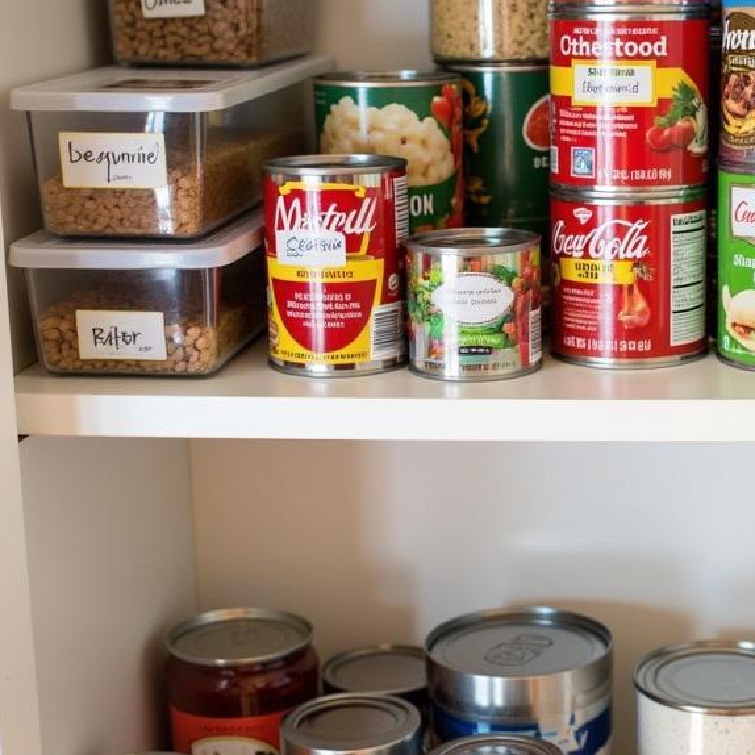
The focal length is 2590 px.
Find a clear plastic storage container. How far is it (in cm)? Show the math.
Location: (162, 145)
Edges: (36, 170), (311, 119)
Span in pixels = √((311 - 36)² + (170 - 119)²) = 280 px
Real span ≈ 13.1 cm
Distance = focal length × real span / span in pixels = 2590 × 13.1 / 280 = 121.2 cm
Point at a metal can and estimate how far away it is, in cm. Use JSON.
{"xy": [537, 701], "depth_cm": 132.9}
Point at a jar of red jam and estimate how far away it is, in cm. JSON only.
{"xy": [238, 733], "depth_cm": 135.3}
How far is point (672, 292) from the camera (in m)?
1.235
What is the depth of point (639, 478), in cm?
143.0
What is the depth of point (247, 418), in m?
1.190
